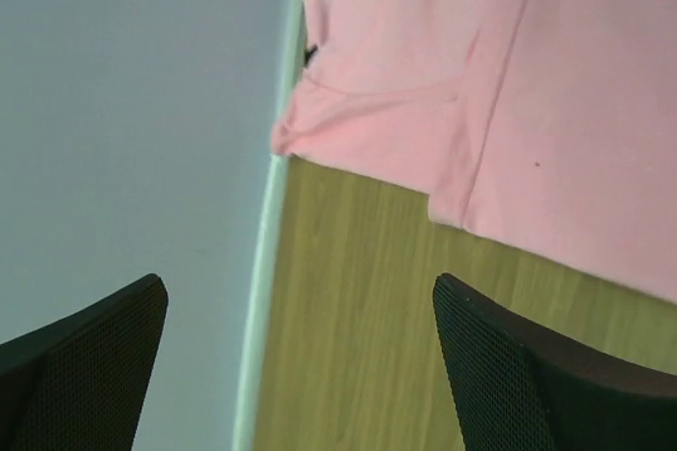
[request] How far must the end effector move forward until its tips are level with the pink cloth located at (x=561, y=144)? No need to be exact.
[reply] Roughly 4 in
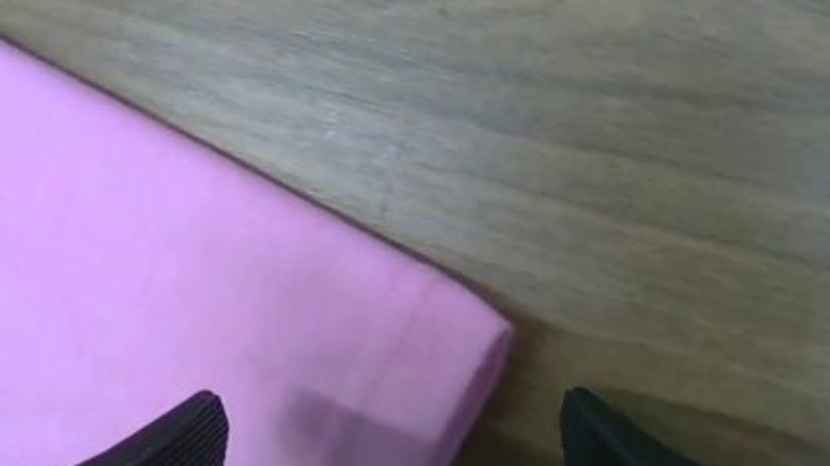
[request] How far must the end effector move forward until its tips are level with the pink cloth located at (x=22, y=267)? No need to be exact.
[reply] Roughly 2 in
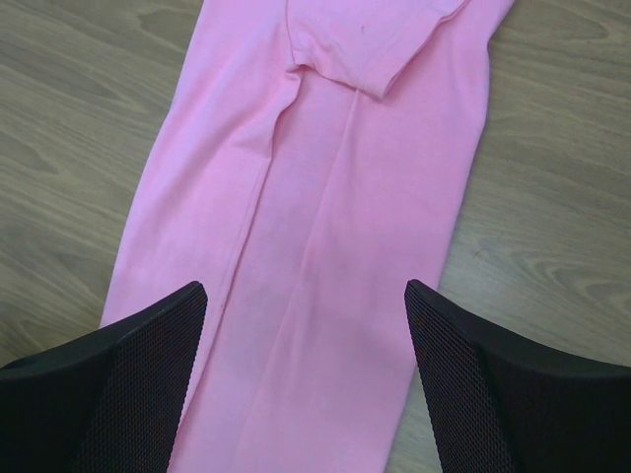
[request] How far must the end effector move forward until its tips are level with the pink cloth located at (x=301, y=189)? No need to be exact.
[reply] Roughly 5 in
